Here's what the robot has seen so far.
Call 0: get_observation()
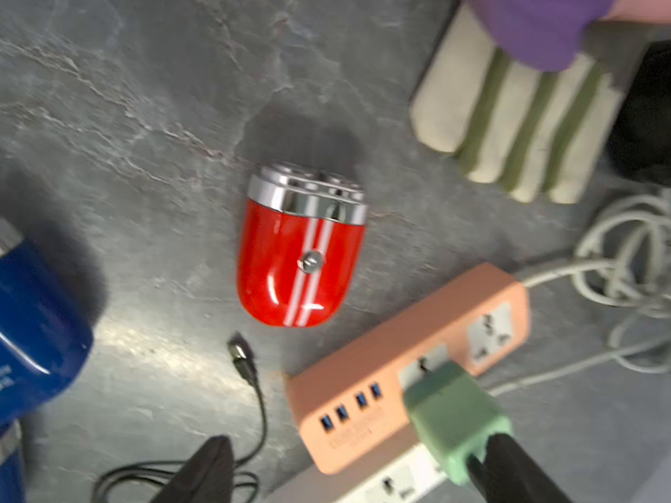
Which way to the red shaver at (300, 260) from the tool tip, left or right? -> The red shaver at (300, 260)? left.
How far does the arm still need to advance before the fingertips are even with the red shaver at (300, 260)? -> 7 centimeters more.
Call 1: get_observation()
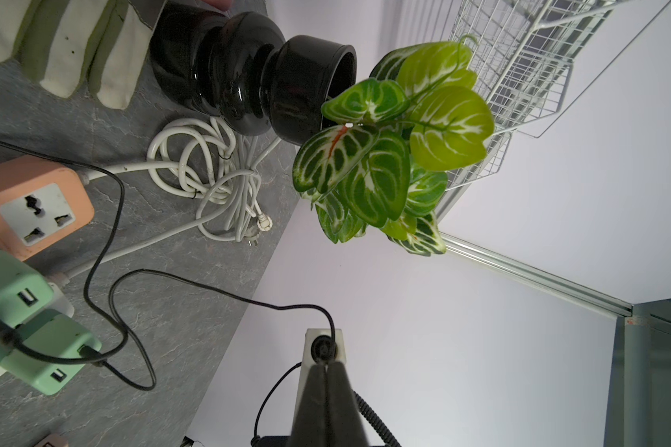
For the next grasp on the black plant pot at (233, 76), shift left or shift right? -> From what I can see, left.
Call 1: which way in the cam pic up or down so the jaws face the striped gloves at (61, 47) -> I'd say up.
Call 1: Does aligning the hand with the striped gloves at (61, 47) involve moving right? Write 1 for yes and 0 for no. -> 0
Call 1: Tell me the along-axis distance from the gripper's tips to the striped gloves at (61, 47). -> 15 centimeters ahead.
